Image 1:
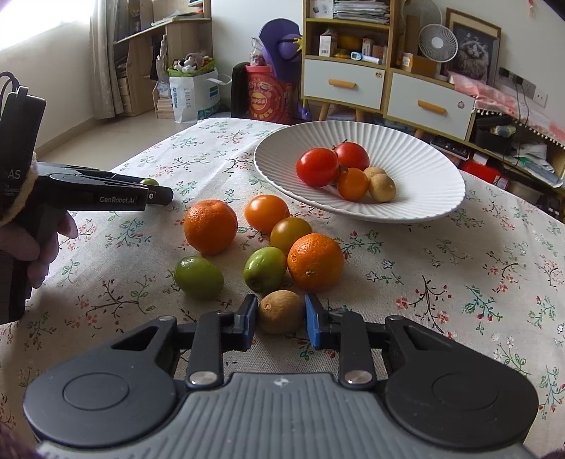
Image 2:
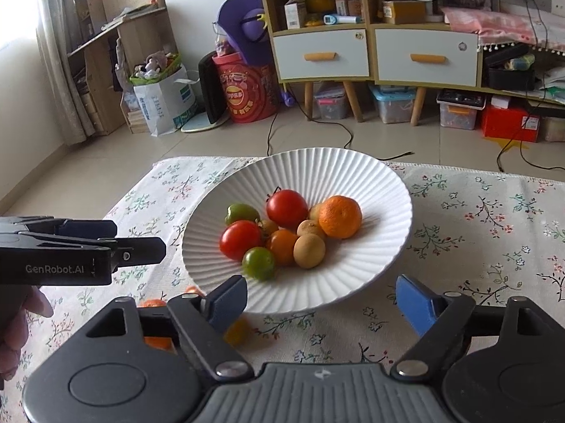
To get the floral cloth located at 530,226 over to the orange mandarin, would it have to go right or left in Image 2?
Left
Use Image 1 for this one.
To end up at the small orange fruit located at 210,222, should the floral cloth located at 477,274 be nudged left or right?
Left
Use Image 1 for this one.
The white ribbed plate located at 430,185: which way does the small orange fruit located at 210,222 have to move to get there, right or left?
Right
